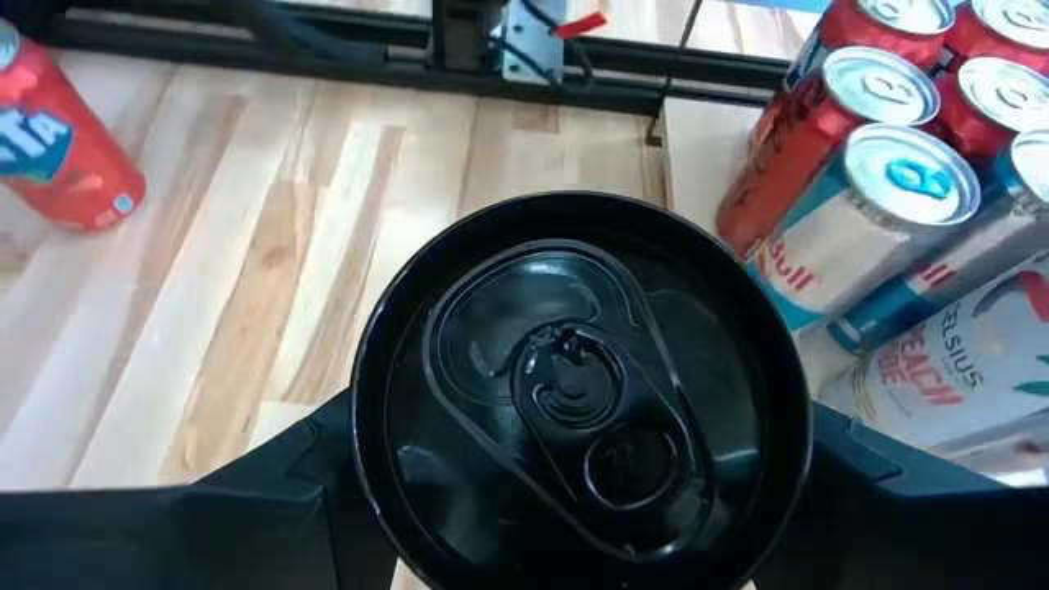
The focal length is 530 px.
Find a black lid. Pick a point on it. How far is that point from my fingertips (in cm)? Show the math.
Where the fingertips would meet: pixel (572, 380), depth ≈ 10.9 cm
Black lid: pixel (581, 410), depth ≈ 7.4 cm
Forward = object depth - fingertip depth = 7.4 - 10.9 = -3.5 cm
Right of the fingertips ≈ -0.2 cm
Down from the fingertips ≈ -0.2 cm
Total distance = √(forward² + right² + down²) = √((-3.5)² + (-0.2)² + (-0.2)²) = 3.5 cm
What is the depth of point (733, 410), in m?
0.079
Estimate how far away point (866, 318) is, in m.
0.291
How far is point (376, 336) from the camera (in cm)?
7.6
